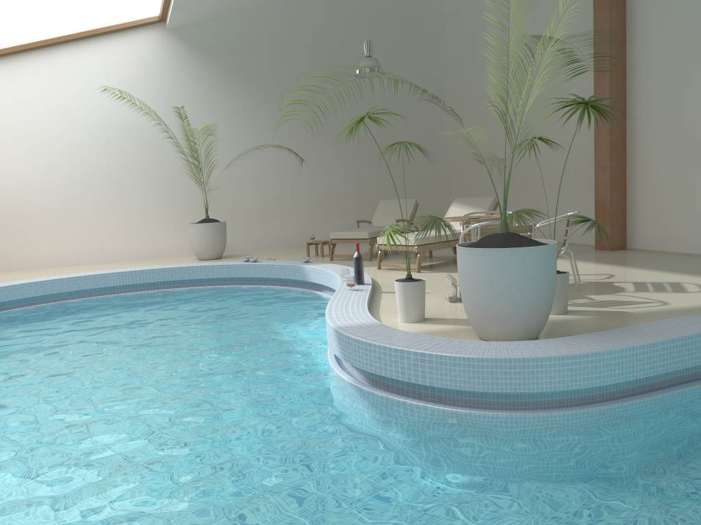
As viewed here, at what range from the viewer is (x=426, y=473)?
279 centimetres

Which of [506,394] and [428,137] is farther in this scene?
[428,137]

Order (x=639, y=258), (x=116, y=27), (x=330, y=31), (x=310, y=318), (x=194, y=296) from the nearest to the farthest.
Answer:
(x=310, y=318) → (x=639, y=258) → (x=194, y=296) → (x=116, y=27) → (x=330, y=31)

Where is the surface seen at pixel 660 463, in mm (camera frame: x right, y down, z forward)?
(1411, 916, 2759)

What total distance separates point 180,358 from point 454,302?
2432mm

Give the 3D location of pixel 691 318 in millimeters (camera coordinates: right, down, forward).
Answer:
(2273, 377, 4051)

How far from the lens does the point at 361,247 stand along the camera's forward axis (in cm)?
1136

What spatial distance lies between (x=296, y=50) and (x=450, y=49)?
10.9 ft

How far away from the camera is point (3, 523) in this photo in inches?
101

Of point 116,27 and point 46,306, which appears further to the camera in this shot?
point 116,27

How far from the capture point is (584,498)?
2498 mm

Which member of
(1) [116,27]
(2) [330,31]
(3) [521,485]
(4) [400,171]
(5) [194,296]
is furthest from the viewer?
(4) [400,171]

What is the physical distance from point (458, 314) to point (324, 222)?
24.9 feet

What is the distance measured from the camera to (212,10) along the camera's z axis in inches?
419

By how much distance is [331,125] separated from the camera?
40.0 feet

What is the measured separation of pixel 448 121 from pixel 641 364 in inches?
403

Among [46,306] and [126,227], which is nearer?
[46,306]

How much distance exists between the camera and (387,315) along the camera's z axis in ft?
16.7

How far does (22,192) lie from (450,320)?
867 centimetres

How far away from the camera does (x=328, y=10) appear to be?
12.0 metres

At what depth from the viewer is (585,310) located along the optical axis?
485 cm

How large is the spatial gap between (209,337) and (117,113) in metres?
6.65

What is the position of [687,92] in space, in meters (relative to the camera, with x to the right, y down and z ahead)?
(4.21, -2.12, 7.58)
